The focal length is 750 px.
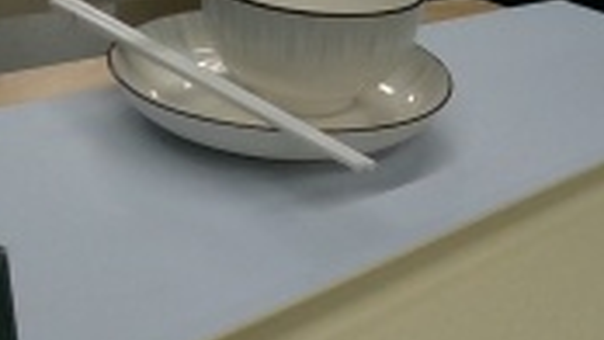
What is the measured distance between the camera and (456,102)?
0.463 meters

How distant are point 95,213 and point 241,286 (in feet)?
0.255

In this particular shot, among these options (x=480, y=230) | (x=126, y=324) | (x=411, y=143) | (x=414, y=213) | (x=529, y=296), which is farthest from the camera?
(x=411, y=143)

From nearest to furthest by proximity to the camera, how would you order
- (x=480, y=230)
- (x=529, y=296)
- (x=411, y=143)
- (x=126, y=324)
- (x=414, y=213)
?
(x=126, y=324), (x=529, y=296), (x=480, y=230), (x=414, y=213), (x=411, y=143)

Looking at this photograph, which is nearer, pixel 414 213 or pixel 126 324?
pixel 126 324

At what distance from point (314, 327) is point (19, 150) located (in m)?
0.184

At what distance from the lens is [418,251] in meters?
0.285

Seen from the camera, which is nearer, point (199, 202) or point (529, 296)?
point (529, 296)

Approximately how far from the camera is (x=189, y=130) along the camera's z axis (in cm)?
33.8

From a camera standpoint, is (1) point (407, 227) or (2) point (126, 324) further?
(1) point (407, 227)

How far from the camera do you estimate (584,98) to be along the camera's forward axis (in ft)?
1.601

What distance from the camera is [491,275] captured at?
0.292 metres

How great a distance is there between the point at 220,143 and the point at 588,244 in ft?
0.542

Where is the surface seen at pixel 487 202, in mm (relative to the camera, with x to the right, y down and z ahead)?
(86, 16, 352)

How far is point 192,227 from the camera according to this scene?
31.0 cm

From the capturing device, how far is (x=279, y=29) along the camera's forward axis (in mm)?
348

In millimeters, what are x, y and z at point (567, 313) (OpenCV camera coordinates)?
(98, 54, 276)

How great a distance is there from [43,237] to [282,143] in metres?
0.108

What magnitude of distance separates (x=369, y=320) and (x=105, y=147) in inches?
6.82

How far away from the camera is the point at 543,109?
0.465 meters

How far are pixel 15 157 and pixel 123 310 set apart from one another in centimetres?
12.9

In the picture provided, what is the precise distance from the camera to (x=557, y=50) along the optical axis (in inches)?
22.75

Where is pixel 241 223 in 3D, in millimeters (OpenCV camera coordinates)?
(-26, 23, 316)
